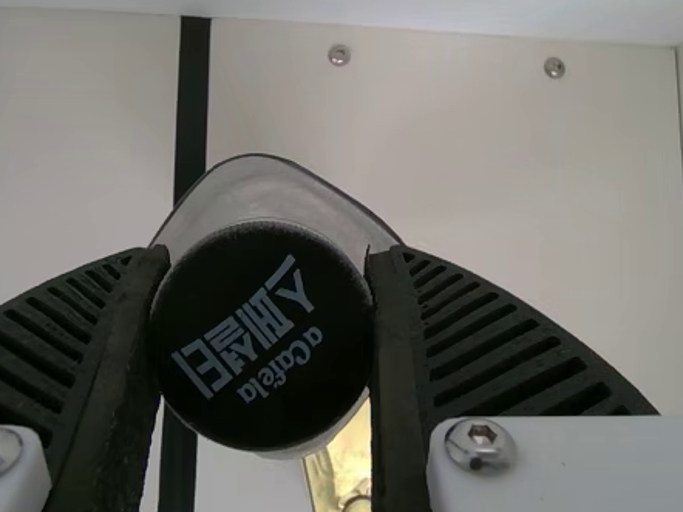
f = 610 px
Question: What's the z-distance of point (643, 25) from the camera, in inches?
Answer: 14.8 inches

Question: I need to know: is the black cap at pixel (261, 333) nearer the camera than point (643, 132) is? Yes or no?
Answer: Yes

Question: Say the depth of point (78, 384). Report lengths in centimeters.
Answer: 8.0 centimeters

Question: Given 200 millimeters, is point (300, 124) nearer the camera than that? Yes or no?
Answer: No

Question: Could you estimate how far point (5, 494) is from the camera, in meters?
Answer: 0.058 meters

